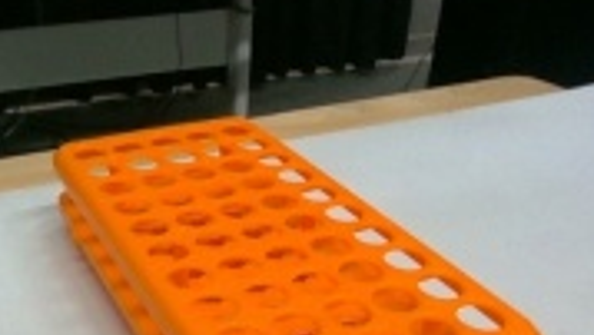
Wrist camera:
viewer distance to point column 569, row 273: 16.2 inches
point column 519, row 170 camera distance: 21.0 inches
direct distance point column 197, row 296–point column 350, row 134: 12.6 inches
closer: point column 433, row 180 or point column 370, row 227: Point column 370, row 227
point column 197, row 296 z distance from camera: 10.8 inches
